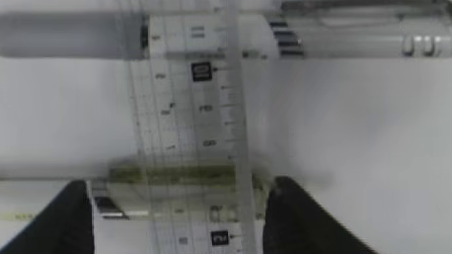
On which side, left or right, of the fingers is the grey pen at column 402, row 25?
Right.
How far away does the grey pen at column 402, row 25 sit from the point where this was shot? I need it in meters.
0.122 meters.
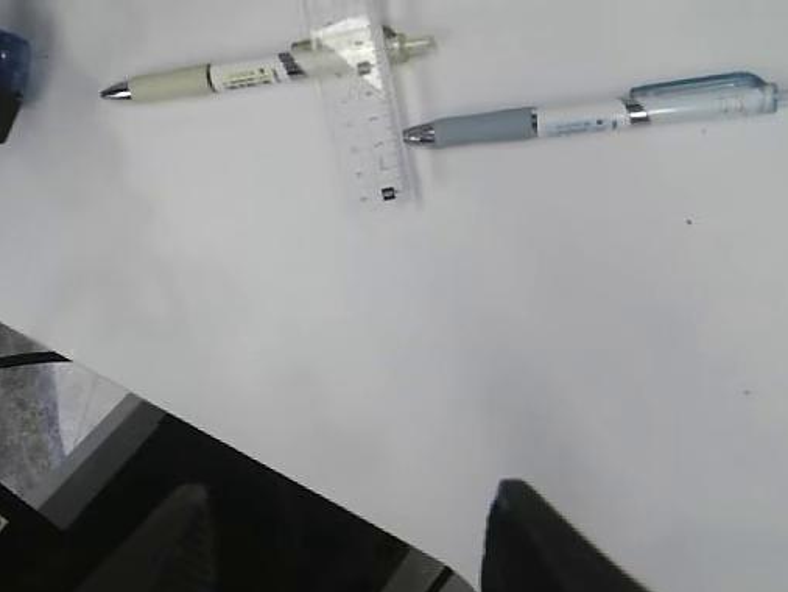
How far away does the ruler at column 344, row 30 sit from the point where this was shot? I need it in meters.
0.312 meters.
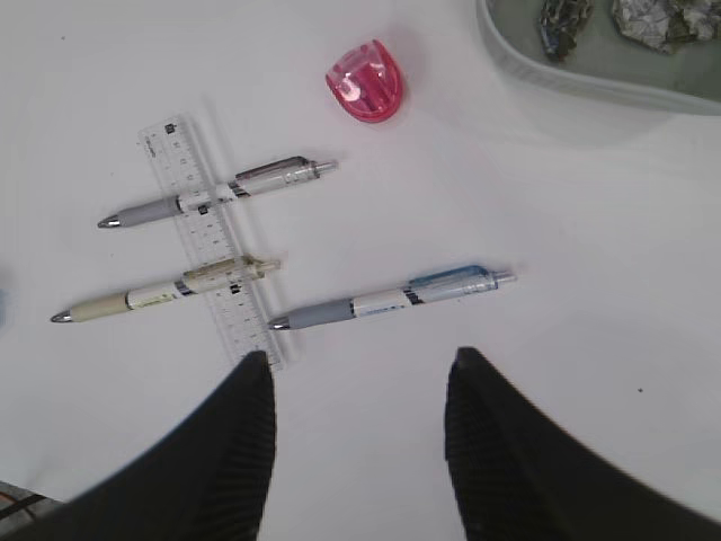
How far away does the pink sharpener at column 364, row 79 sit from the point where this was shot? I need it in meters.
0.304 meters.
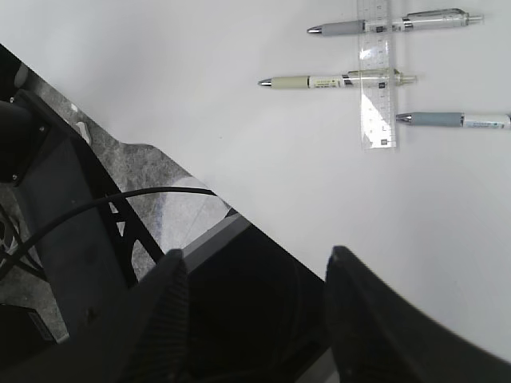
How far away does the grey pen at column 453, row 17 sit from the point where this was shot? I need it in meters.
0.330 meters.
